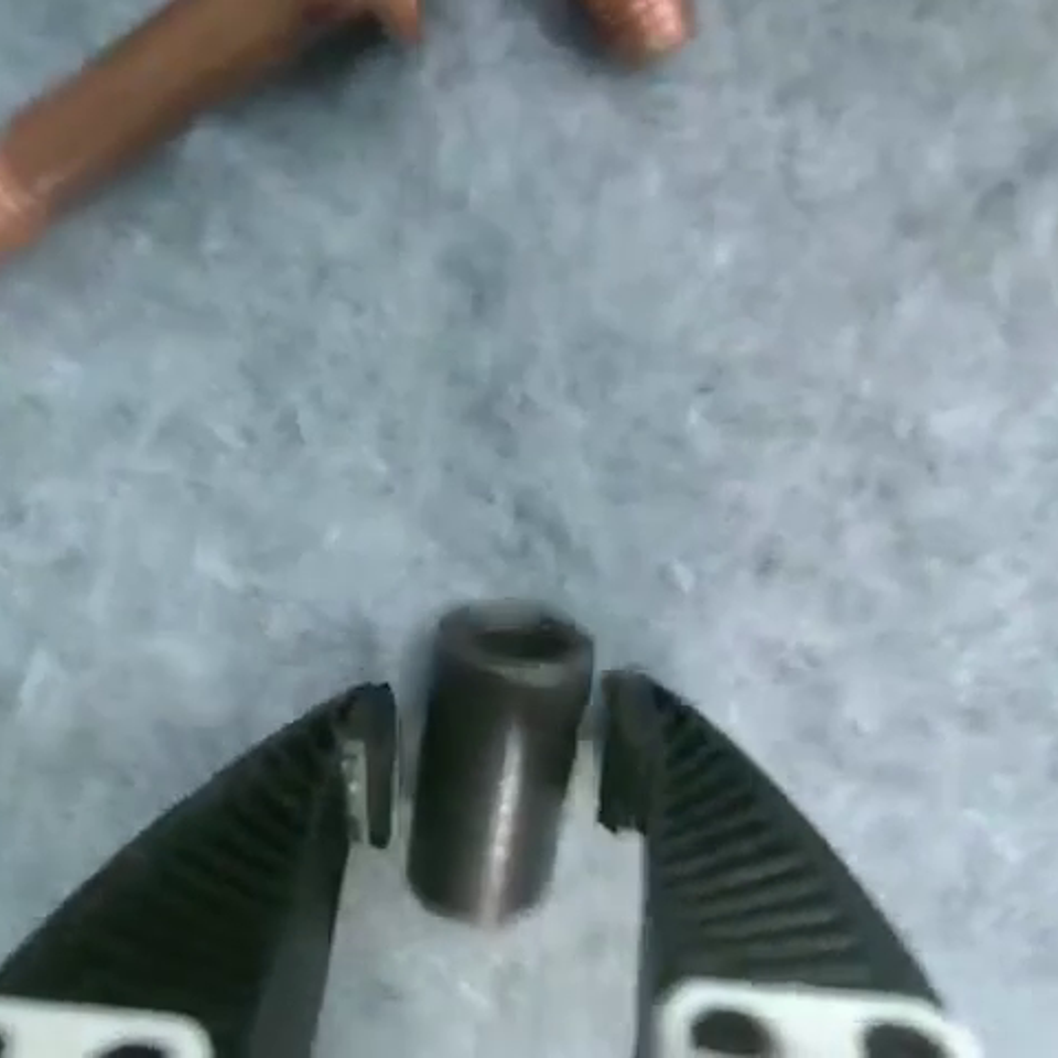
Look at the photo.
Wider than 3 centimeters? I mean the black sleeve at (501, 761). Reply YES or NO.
NO.

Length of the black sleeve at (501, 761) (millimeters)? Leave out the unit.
37

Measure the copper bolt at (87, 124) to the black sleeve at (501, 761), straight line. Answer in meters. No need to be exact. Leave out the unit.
0.07

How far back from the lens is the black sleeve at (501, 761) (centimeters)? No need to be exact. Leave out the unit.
11

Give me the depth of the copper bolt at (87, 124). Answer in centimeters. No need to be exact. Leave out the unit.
9

